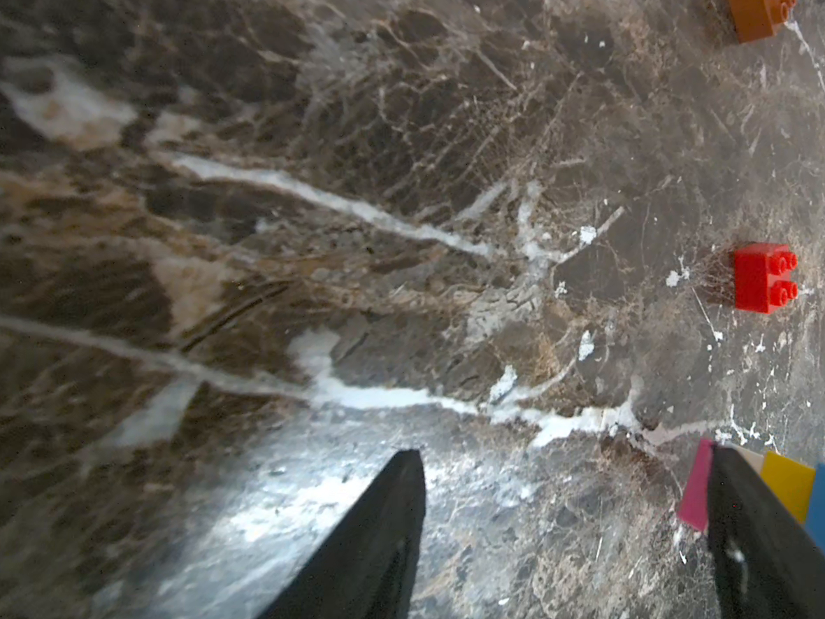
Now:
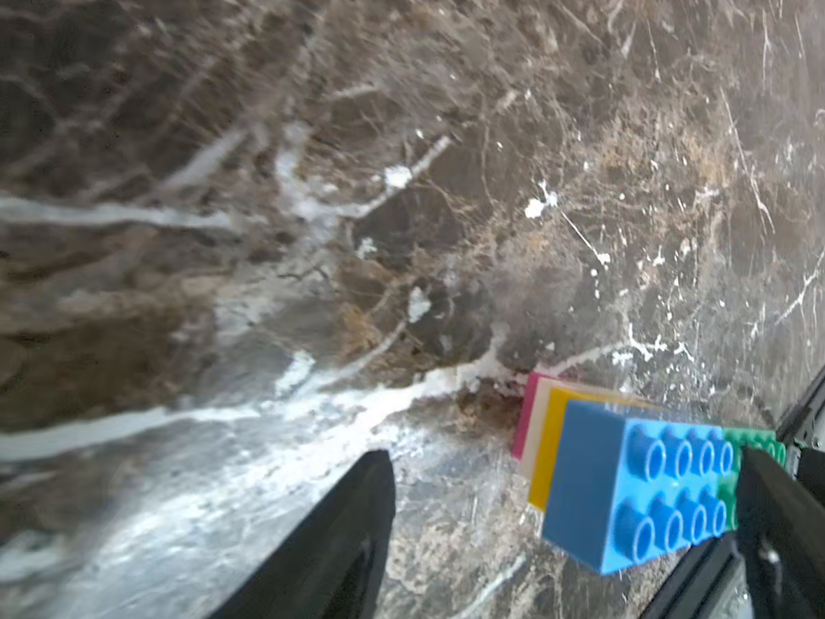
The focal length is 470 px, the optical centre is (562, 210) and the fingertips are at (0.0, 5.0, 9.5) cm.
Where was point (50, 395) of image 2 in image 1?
[372, 362]
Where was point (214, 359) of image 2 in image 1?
[461, 358]
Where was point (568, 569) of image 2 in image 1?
out of view
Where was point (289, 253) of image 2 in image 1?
[515, 283]
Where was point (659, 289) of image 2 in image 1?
[758, 376]
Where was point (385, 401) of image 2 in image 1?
[554, 426]
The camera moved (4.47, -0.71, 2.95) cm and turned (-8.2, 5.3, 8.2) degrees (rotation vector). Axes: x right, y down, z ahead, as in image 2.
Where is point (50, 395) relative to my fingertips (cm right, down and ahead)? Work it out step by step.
In image 1: (372, 362)
Lens distortion: small
Without the rotation = (372, 362) rotated by (8.2, -5.3, -8.2) degrees = (348, 323)
Disparity in x = 348 - 50 = 298 px
Pixels from centre = 348 - 562 = -214 px
Depth = (focal length × move right - pixels from centre × move ahead) / disparity = (470 × 4.47 - (-214) × 2.95) / 298 = (2100.9 - (-631.3)) / 298 = 2732.2 / 298 = 9.2 cm
Right of the camera ≈ -10.0 cm
Down from the camera ≈ 3.4 cm
From the fingertips = (right, down, depth) - fingertips = (-10.0, 3.4, 9.2) - (0.0, 5.0, 9.5) = (-10.0, -1.6, -0.3) cm
If I closed now, would that point be between the fingertips? no
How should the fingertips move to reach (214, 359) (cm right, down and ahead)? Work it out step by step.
In image 1: (461, 358)
Lens distortion: small
Without the rotation = (461, 358) rotated by (8.2, -5.3, -8.2) degrees = (436, 305)
Disparity in x = 436 - 214 = 222 px
Pixels from centre = 436 - 562 = -126 px
Depth = (focal length × move right - pixels from centre × move ahead) / disparity = (470 × 4.47 - (-126) × 2.95) / 222 = (2100.9 - (-371.7)) / 222 = 2472.6 / 222 = 11.1 cm
Right of the camera ≈ -8.2 cm
Down from the camera ≈ 3.3 cm
From the fingertips = (right, down, depth) - fingertips = (-8.2, 3.3, 11.1) - (0.0, 5.0, 9.5) = (-8.2, -1.7, 1.6) cm
If I closed now, would that point be between the fingertips? no
